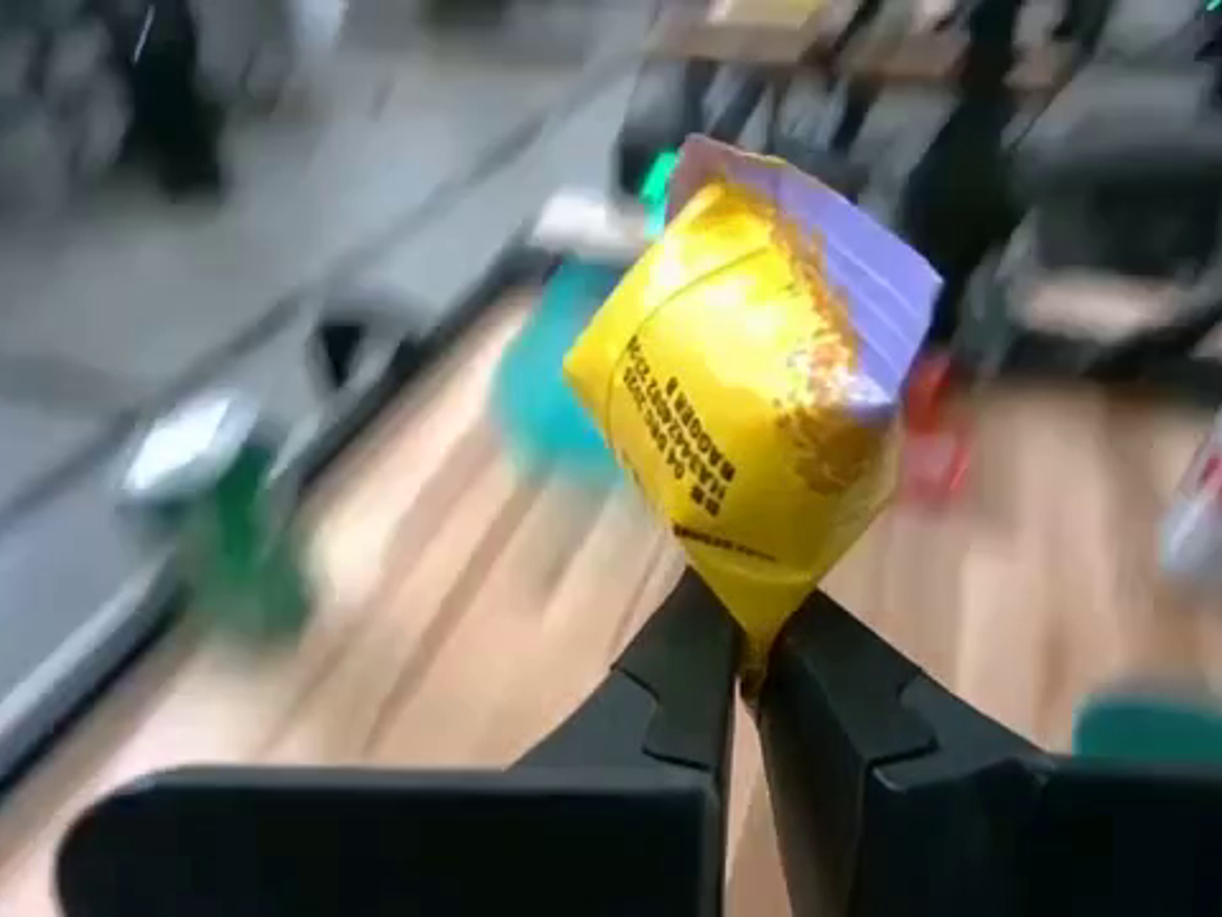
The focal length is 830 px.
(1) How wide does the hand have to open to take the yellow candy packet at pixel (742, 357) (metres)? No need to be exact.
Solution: It's about 0.04 metres across.
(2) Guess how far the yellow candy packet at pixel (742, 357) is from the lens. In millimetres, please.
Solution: Somewhere near 85 millimetres.
